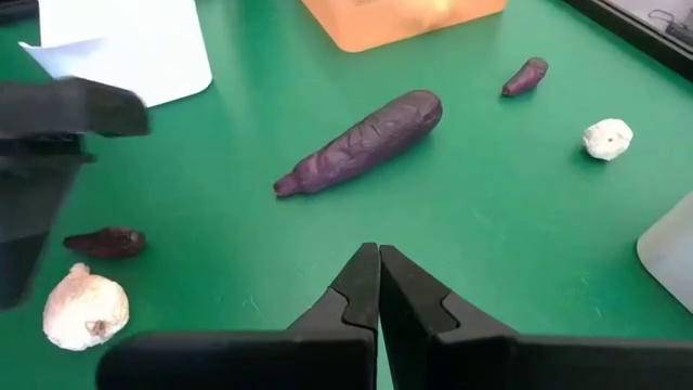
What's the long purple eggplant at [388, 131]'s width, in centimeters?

3.6 cm.

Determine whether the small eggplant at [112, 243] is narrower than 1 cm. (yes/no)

No.

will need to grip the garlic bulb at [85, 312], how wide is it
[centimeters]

4.5 cm.

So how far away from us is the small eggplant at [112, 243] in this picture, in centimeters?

24.9 cm.

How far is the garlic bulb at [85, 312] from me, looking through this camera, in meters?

0.203 m.

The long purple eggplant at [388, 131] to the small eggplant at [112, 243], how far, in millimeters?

222 mm.

